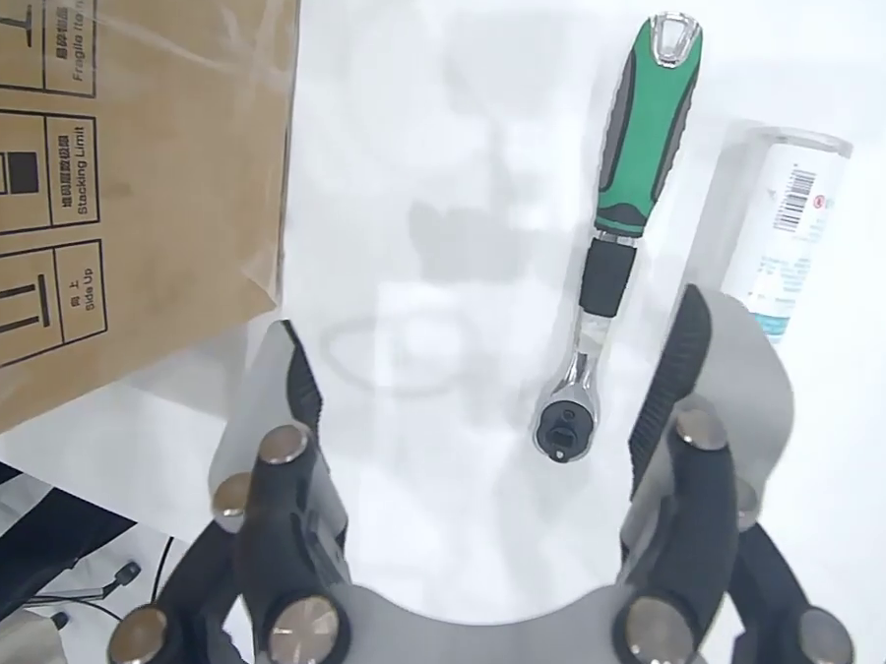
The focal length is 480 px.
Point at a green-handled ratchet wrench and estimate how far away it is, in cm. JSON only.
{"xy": [661, 71], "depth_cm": 18.8}
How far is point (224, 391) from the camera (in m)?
0.293
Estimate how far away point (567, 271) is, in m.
0.235
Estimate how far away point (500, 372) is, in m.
0.257
